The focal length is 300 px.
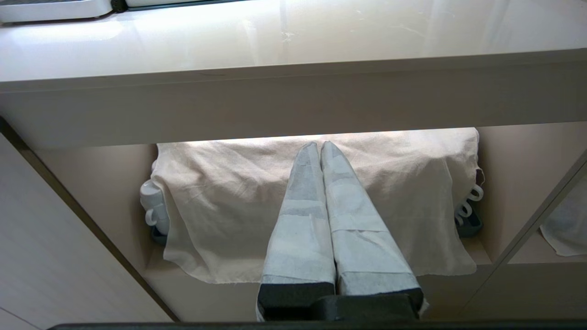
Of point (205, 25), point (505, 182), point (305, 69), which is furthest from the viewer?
point (505, 182)

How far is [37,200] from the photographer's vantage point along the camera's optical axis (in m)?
0.472

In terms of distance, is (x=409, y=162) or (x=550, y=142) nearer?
(x=550, y=142)

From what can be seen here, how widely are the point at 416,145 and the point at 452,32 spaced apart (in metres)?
0.293

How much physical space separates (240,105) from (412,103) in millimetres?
210

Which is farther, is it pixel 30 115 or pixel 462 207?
pixel 462 207

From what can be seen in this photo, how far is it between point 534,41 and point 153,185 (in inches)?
26.79

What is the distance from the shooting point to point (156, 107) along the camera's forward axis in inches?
14.36

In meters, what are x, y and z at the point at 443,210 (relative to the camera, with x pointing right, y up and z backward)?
(0.311, -0.085, -0.625)

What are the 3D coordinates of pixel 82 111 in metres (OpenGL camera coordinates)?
(-0.264, 0.072, -0.370)

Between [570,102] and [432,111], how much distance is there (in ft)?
0.555

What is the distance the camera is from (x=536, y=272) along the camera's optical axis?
69.3 centimetres

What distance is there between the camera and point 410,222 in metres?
0.642

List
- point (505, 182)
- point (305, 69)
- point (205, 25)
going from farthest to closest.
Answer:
point (505, 182)
point (205, 25)
point (305, 69)

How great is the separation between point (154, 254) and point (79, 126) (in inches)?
16.68

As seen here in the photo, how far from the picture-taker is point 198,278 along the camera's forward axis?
672 mm

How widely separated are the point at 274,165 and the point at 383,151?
0.779 ft

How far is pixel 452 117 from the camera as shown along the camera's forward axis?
1.257ft

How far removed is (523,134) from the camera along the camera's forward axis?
549 millimetres

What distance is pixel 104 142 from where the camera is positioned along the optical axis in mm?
409

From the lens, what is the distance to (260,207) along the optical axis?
2.157ft

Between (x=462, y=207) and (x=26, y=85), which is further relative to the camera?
(x=462, y=207)

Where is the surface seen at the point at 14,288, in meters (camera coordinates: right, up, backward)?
(-0.640, -0.273, -0.683)
